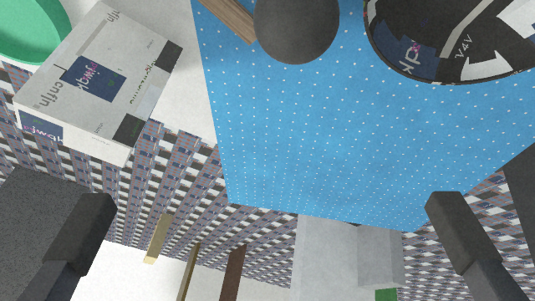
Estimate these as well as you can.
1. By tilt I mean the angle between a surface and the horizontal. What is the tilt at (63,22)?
90 degrees.
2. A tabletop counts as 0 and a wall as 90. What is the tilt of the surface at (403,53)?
56 degrees.
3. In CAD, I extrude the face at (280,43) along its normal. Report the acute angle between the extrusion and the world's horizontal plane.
77 degrees.
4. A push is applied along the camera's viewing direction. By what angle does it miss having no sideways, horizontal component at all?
56 degrees.
